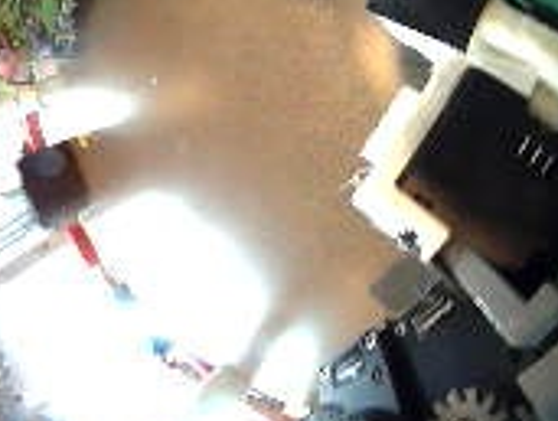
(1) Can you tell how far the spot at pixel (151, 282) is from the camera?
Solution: 12.8in
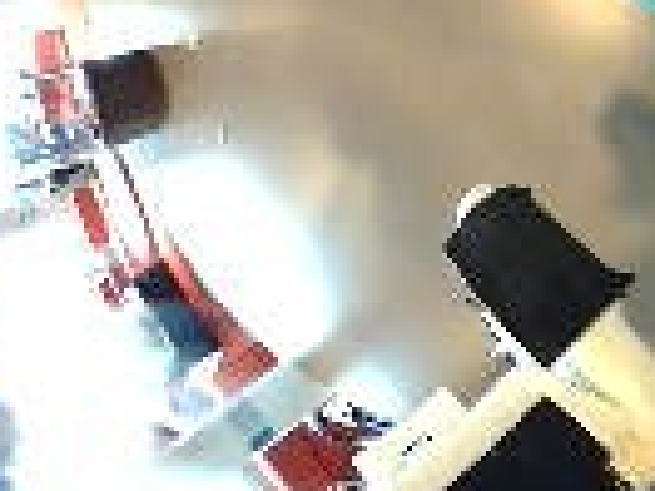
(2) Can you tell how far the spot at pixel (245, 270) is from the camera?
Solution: 18.1in
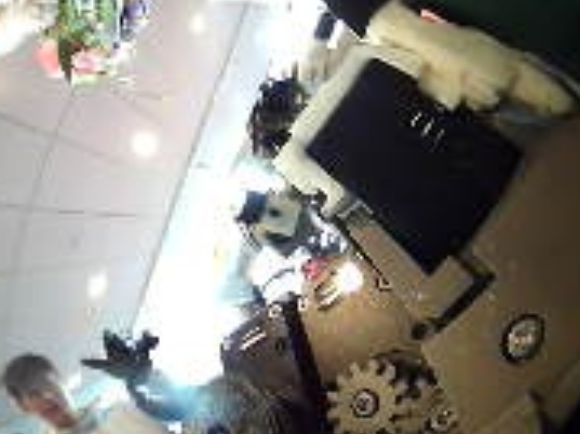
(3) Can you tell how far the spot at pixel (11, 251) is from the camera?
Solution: 39.3in
